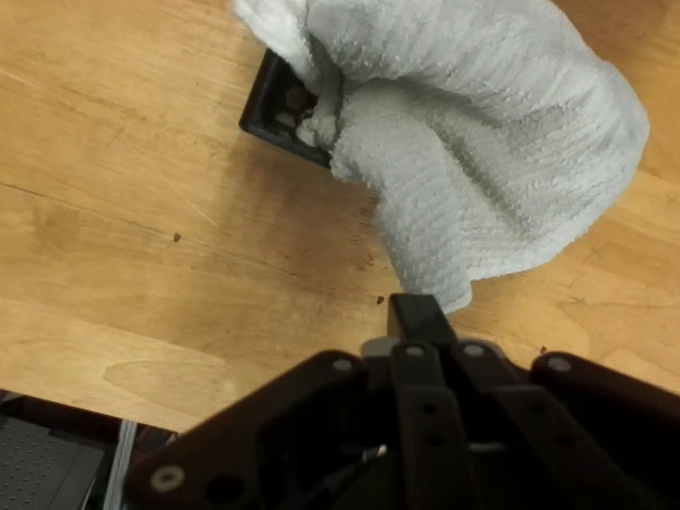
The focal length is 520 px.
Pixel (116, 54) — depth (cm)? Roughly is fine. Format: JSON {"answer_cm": 32}
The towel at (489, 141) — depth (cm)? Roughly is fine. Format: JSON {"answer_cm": 24}
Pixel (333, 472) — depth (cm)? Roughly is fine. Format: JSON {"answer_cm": 11}
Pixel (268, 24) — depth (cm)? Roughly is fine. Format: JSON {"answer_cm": 20}
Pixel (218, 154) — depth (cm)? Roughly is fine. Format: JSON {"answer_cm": 34}
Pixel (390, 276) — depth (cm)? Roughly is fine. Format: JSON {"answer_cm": 38}
